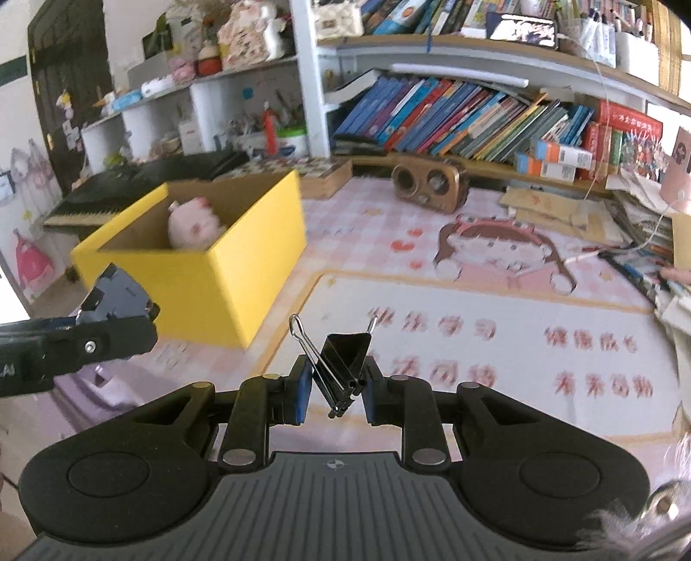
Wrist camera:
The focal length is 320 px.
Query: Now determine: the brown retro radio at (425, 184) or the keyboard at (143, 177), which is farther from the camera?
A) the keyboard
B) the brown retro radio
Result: A)
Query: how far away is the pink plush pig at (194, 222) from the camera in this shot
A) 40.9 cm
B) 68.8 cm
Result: A)
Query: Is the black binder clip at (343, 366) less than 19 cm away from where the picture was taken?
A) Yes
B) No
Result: A)
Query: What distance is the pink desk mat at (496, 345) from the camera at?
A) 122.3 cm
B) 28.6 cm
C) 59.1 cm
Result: B)
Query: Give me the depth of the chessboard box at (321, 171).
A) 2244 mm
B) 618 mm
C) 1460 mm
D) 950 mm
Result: B)
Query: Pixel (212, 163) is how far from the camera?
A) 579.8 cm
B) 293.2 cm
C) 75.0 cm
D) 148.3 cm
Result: C)
